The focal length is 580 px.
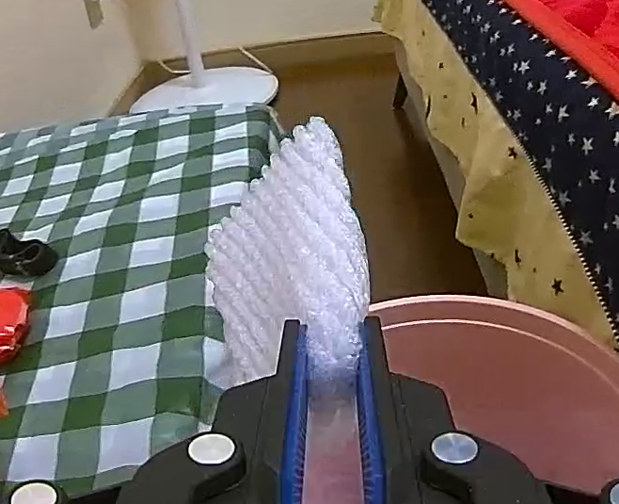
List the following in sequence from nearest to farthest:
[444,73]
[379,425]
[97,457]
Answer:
[379,425] < [97,457] < [444,73]

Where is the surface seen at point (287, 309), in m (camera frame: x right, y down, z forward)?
(-0.005, 0.014, 0.137)

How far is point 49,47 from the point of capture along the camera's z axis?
104.8 centimetres

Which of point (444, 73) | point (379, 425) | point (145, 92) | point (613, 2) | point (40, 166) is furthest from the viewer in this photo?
point (145, 92)

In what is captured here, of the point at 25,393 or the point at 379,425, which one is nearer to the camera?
the point at 379,425

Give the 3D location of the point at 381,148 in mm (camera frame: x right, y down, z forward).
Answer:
(159, -228, 1261)

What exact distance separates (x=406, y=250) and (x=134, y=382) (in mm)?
724

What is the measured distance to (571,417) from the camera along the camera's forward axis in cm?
32.8

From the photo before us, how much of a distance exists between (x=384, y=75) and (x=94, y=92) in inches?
30.66

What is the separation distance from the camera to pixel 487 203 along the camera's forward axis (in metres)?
0.51

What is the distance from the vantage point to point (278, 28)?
156.1 centimetres

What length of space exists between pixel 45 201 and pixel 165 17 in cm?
118.5

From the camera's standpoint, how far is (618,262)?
0.30 metres

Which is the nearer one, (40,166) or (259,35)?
(40,166)

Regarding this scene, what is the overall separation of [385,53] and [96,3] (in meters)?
0.84

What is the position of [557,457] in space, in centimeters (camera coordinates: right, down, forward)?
(16.1, 13.9, 34.1)

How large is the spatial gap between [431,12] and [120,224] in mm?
551

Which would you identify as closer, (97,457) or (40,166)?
(97,457)

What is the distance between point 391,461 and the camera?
0.263 ft

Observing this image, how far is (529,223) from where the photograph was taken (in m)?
0.44

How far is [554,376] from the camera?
0.33m

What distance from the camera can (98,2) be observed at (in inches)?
50.38

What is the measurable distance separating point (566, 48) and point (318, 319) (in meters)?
0.33
